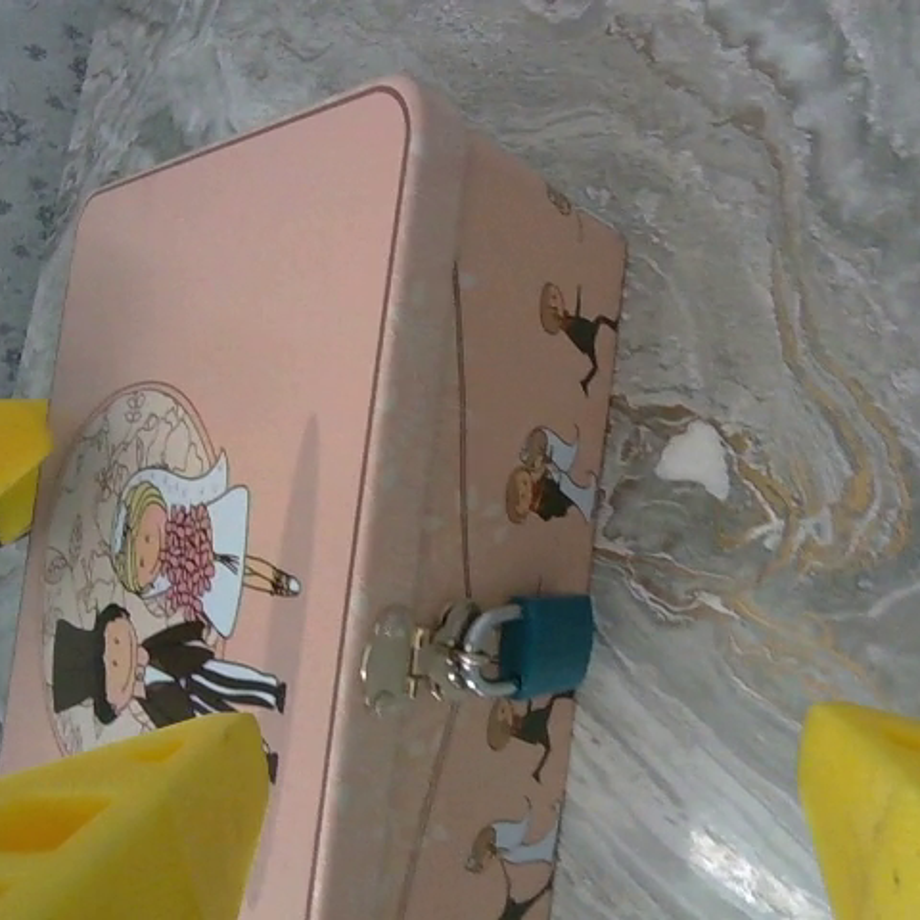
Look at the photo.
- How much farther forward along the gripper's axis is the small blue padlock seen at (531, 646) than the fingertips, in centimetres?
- The small blue padlock seen at (531, 646): 7.2 centimetres.
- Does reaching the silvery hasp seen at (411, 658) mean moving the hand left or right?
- Going by the photo, left.
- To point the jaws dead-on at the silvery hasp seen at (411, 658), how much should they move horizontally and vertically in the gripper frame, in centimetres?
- It's 2.5 centimetres left and 3.3 centimetres down in the gripper's frame.
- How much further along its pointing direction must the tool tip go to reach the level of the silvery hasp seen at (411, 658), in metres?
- Roughly 0.055 metres.
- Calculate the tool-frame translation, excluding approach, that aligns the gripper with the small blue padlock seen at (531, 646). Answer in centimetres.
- Move 0.1 centimetres right and 4.4 centimetres down.
